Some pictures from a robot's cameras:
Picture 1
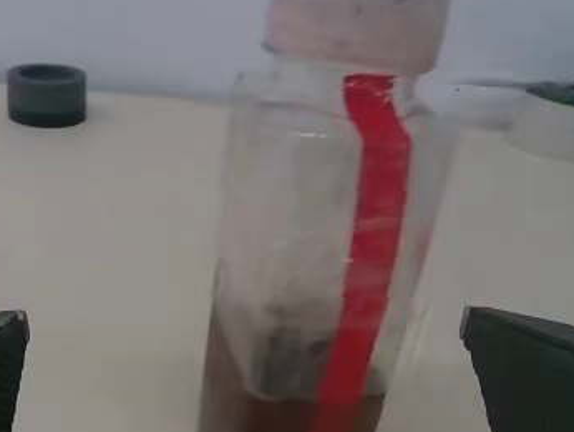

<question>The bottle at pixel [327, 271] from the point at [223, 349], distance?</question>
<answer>4.9 cm</answer>
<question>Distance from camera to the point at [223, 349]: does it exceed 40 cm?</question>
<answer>No</answer>
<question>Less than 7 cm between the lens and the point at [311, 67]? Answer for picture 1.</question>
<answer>No</answer>
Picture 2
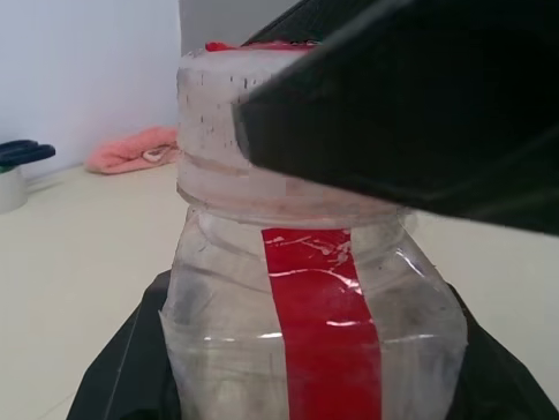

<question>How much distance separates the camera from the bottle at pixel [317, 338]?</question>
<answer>5.6 cm</answer>
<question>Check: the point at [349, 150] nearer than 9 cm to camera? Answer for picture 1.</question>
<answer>No</answer>
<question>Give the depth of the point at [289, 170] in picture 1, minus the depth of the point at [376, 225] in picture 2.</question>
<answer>8.2 cm</answer>
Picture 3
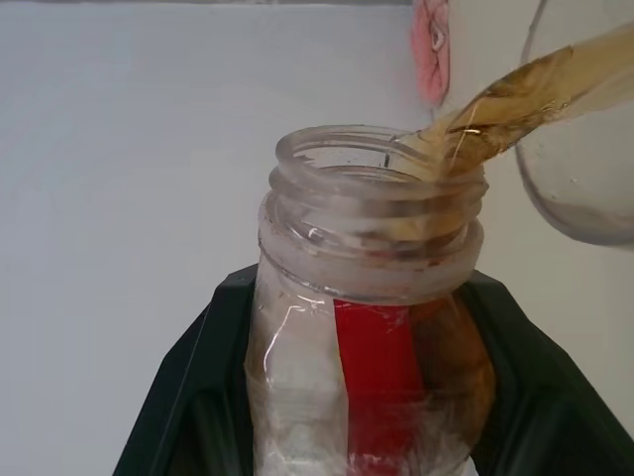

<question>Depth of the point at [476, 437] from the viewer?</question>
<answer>6.6 cm</answer>
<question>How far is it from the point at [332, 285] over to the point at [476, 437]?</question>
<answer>3.6 cm</answer>
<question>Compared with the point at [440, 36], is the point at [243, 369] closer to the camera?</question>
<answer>Yes</answer>
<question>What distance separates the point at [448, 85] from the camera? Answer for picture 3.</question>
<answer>59.2 cm</answer>
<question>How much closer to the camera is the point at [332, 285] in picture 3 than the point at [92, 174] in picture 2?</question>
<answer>59.1 cm</answer>
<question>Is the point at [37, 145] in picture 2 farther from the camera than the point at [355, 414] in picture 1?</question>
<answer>Yes</answer>
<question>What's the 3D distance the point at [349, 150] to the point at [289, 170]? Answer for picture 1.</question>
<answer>1.3 cm</answer>
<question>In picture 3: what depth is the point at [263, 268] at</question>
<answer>7.1 cm</answer>
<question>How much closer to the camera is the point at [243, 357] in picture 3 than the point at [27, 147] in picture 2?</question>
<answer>50.2 cm</answer>
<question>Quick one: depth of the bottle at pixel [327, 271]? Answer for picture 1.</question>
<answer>15.1 cm</answer>
